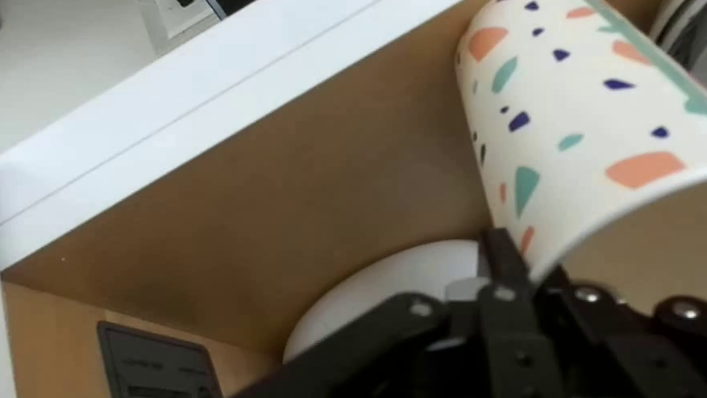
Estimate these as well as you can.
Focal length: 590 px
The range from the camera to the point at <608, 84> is 15 cm.
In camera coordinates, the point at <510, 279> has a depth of 13 cm.
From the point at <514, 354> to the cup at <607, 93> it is 9 cm.
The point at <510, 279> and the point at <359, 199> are 15 cm apart.
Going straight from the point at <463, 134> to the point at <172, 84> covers 12 cm.
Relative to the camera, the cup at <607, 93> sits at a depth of 15 cm.
